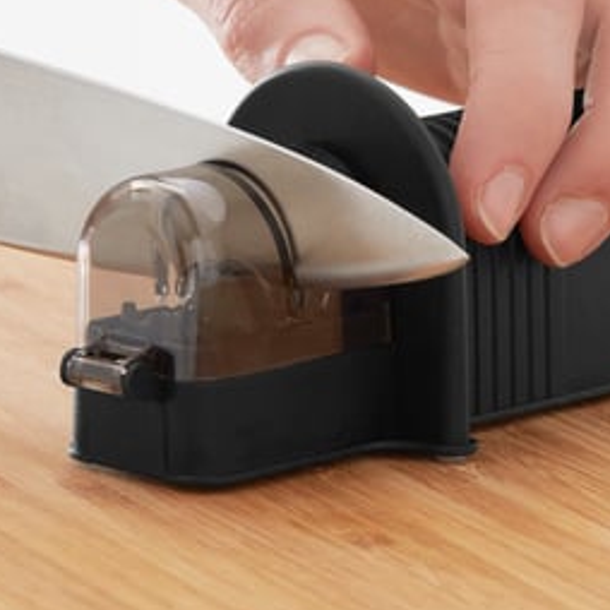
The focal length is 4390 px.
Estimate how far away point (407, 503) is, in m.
0.906
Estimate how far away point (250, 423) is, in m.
0.907
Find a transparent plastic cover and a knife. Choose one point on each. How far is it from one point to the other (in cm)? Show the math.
Transparent plastic cover: pixel (205, 277), depth: about 89.5 cm
Knife: pixel (1, 123), depth: about 93.6 cm
Offset in the image plane: about 5.4 cm
Depth offset = 93.6 - 89.5 = 4.1 cm
Total distance = sqrt(offset in the image plane^2 + depth offset^2) = sqrt(5.4^2 + 4.1^2) = 6.8 cm
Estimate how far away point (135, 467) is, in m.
0.908
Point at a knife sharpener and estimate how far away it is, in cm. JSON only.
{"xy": [399, 347], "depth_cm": 92.9}
